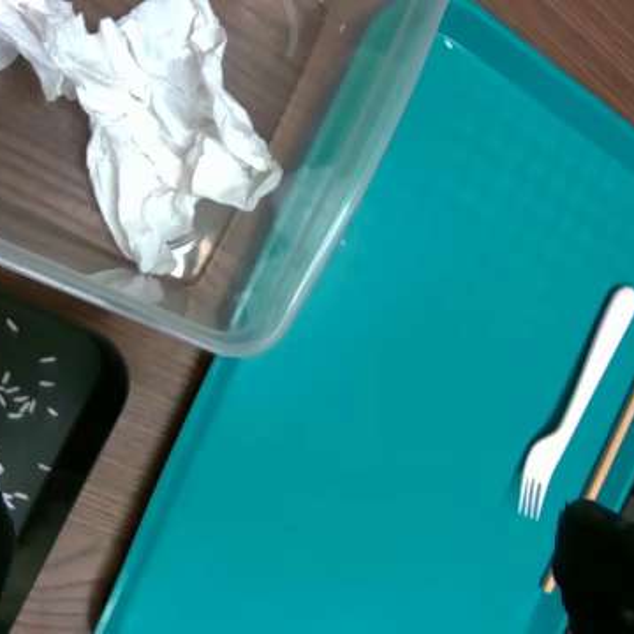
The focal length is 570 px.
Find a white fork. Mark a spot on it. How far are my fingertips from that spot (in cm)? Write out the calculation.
Where the fingertips would meet: at (280, 521), depth ≈ 9.5 cm
White fork: at (619, 316), depth ≈ 36.5 cm
Ahead = object depth - fingertip depth = 36.5 - 9.5 = 27.0 cm
Right of the fingertips ≈ 21.5 cm
Down from the fingertips ≈ -3.6 cm
Distance = √(ahead² + right² + down²) = √(27.0² + 21.5² + (-3.6)²) = 34.7 cm
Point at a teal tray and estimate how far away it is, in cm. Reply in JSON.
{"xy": [331, 522], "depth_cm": 33.1}
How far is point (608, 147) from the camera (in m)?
0.349
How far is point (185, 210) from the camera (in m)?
0.260
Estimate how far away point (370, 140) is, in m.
0.197
